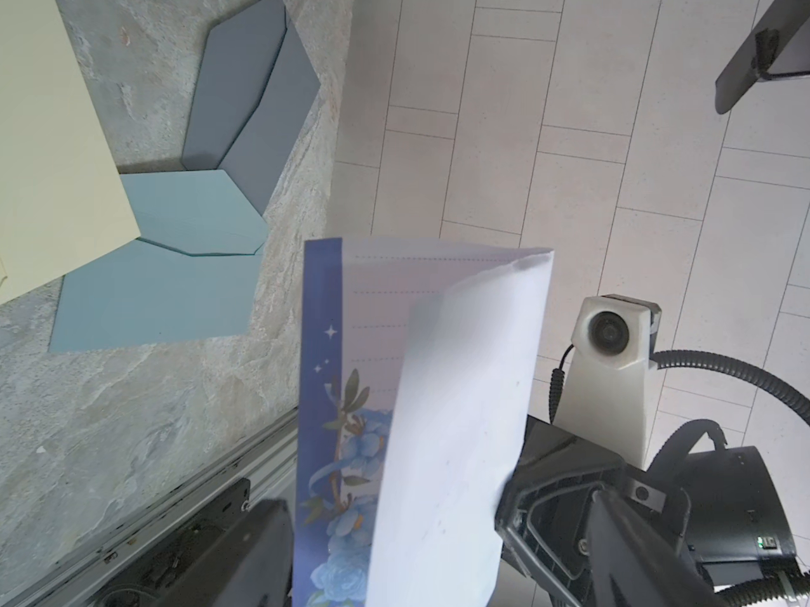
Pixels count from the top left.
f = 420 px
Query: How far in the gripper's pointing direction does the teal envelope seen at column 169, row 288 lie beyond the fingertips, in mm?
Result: around 295 millimetres
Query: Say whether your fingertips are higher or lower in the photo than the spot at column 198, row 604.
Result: higher
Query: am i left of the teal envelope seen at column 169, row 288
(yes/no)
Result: no
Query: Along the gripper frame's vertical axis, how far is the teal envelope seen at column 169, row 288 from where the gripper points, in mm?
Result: down: 108 millimetres
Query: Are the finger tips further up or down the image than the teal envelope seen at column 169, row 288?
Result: down
